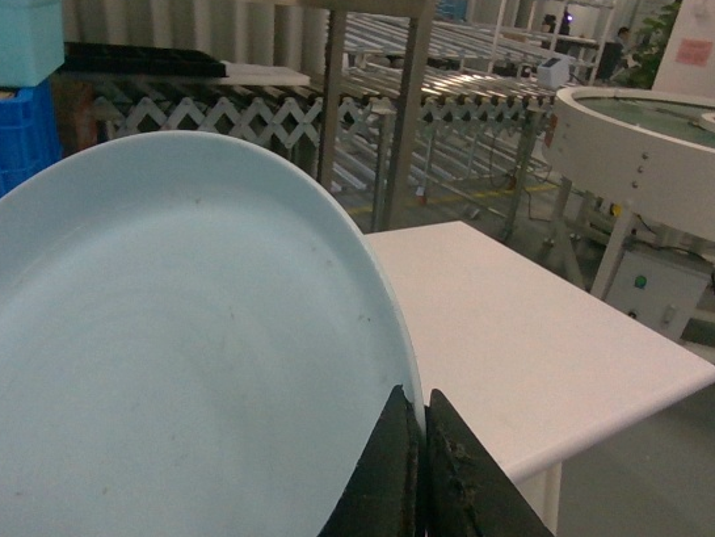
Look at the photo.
Prompt: Is the blue tray at column 162, row 368 nearer to the point the photo was taken from than point column 374, row 281? Return a boolean.
Response: false

Prompt: Which is further into the scene, point column 470, row 96 or point column 274, row 311?
Response: point column 470, row 96

Prompt: Estimate the distance from the camera to point column 99, row 397. Measure in cm.
Response: 14.5

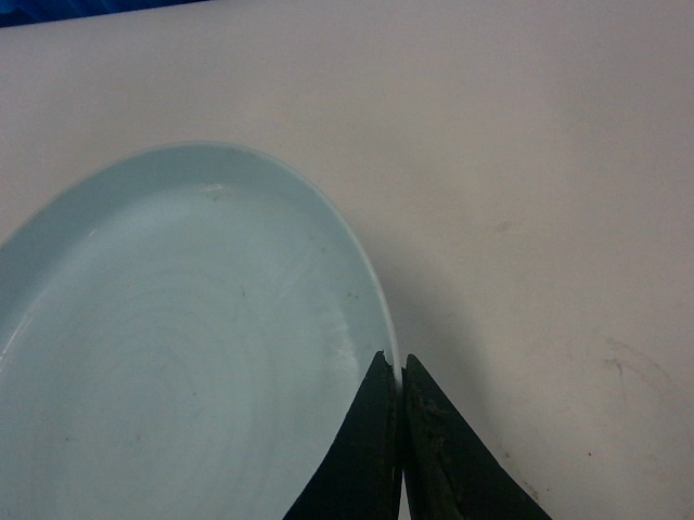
Prompt: Is the blue tray at column 172, row 358 nearer to the point the photo was taken from than point column 589, row 125? Return a boolean.
Response: true

Prompt: Which is further into the scene, point column 296, row 25 or point column 124, row 182?
Response: point column 296, row 25

Prompt: Estimate the distance from the camera to point column 527, row 414. Measure in cm.
Response: 13.9

